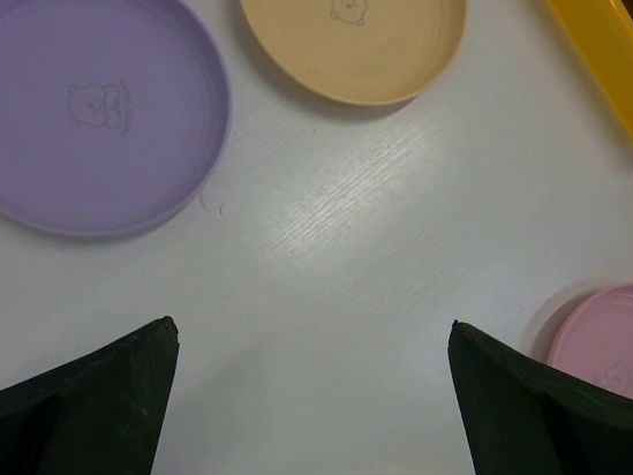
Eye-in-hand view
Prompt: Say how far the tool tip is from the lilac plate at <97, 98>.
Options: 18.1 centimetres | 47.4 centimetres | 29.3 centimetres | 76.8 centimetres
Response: 29.3 centimetres

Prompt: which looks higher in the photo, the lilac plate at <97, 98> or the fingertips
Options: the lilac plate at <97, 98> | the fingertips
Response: the lilac plate at <97, 98>

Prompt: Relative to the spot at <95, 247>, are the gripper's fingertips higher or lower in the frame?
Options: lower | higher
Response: lower

